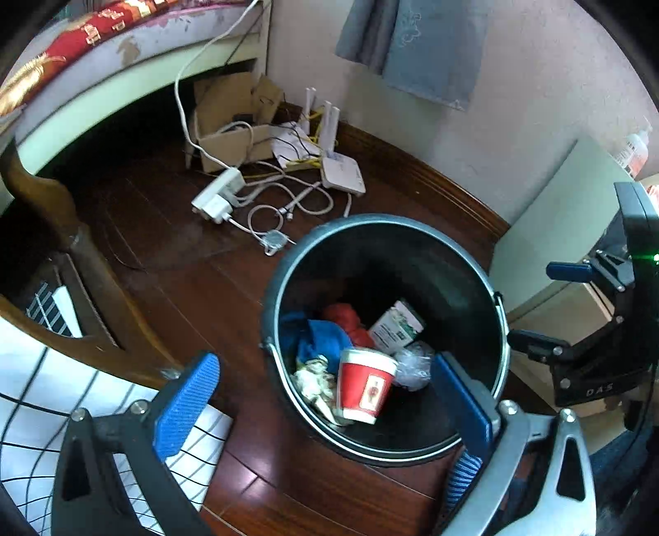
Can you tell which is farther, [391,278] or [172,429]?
[391,278]

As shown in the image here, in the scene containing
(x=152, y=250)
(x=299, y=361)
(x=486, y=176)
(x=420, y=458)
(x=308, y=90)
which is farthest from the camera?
(x=308, y=90)

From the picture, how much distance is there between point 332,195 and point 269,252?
226mm

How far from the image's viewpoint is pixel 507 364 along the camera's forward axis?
18.3 centimetres

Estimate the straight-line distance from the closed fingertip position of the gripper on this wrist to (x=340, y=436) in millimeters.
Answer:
80

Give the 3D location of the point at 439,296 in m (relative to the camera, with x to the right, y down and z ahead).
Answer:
(0.153, 0.020, 0.303)

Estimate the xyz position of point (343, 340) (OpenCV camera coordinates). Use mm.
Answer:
(31, 84, 352)

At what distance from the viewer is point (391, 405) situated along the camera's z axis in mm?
330

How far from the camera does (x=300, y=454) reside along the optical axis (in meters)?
0.338

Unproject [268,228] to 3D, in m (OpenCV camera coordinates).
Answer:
(-0.115, -0.114, 0.528)

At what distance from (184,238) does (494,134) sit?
0.781 meters

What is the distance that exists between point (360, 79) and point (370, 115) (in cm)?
11.8

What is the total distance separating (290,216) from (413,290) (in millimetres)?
336

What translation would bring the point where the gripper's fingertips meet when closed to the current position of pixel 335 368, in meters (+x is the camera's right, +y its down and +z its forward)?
(0.018, 0.086, 0.205)

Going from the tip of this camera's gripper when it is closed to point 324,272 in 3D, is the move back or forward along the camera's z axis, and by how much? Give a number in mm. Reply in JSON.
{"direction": "forward", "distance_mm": 169}

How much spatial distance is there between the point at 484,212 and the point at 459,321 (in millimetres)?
498

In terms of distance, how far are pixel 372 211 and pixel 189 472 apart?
65.4 cm

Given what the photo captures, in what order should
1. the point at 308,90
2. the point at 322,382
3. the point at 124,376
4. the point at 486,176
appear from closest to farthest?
the point at 124,376 → the point at 322,382 → the point at 486,176 → the point at 308,90

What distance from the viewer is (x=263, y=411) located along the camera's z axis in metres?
0.364

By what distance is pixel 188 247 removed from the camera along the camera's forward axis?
0.487 meters

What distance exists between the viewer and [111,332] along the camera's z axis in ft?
0.970

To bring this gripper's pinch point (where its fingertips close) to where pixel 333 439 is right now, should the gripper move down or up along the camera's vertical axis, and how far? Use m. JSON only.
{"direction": "down", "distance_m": 0.074}

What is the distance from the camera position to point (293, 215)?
55.4cm

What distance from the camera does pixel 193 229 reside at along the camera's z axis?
0.509m

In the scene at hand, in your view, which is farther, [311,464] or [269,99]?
[269,99]

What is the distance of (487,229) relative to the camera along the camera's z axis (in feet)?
2.031
